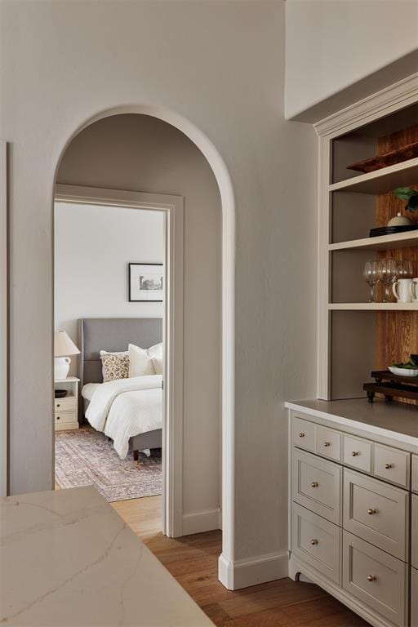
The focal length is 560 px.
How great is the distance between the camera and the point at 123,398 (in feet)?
17.6

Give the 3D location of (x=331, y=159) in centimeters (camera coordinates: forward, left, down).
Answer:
(296, -64, -81)

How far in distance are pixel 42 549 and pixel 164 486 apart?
2524mm

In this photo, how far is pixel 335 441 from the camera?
99.8 inches

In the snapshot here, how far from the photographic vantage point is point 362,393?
3064 mm

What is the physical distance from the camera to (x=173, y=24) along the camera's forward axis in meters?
2.61

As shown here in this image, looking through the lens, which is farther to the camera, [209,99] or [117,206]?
[117,206]

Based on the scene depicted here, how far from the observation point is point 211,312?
3594 millimetres

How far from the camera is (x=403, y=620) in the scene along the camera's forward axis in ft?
7.07

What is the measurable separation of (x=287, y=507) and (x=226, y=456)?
0.43 metres

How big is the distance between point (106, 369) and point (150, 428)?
181 centimetres

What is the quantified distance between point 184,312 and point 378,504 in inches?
66.2

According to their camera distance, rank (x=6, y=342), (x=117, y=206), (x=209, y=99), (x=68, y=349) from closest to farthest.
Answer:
(x=6, y=342)
(x=209, y=99)
(x=117, y=206)
(x=68, y=349)

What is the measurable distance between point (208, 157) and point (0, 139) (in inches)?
40.1

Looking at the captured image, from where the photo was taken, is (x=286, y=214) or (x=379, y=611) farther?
(x=286, y=214)

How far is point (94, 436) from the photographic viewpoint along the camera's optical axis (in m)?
6.18

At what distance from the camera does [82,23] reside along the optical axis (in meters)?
2.39

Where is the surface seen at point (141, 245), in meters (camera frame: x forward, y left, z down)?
(7.32, 0.88, -0.89)

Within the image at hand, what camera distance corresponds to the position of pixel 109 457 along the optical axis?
17.5ft

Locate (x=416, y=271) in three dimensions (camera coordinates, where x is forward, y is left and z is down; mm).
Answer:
(2855, -1058, -214)

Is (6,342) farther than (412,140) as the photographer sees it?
No

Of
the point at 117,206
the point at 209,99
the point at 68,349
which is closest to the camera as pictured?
the point at 209,99

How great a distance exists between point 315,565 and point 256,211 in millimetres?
1742
